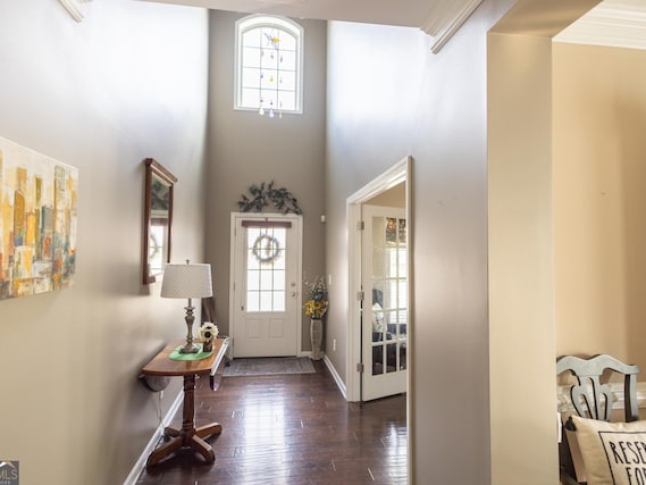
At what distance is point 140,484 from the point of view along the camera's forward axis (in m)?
2.30

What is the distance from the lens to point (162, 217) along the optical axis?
9.60ft

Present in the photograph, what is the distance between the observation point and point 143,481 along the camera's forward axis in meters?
2.34

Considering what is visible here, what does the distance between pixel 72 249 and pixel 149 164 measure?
3.92 ft

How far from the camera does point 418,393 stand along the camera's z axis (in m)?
2.02

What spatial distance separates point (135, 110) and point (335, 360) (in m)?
3.41

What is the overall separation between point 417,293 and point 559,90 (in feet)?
4.06

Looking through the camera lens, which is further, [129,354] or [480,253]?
[129,354]

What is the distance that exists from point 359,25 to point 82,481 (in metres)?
4.14

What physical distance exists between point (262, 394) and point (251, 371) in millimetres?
814

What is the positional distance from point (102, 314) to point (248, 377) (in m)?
2.80

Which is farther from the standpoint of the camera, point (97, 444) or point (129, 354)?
point (129, 354)

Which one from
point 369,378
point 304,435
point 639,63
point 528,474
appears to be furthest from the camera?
point 369,378

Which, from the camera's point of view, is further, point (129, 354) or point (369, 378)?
point (369, 378)

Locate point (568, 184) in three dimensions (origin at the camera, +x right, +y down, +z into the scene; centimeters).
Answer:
(120, -28, 182)

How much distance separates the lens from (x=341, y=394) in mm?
3861

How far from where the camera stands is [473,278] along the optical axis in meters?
1.48

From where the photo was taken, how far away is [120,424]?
2.13 meters

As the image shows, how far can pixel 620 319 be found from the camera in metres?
1.83

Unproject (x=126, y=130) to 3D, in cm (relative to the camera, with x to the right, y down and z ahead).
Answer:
(-123, -70, 222)

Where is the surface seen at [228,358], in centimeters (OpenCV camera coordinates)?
(-133, 162, 503)

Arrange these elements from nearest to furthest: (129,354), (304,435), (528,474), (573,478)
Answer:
1. (528,474)
2. (573,478)
3. (129,354)
4. (304,435)

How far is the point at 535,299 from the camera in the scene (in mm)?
1409
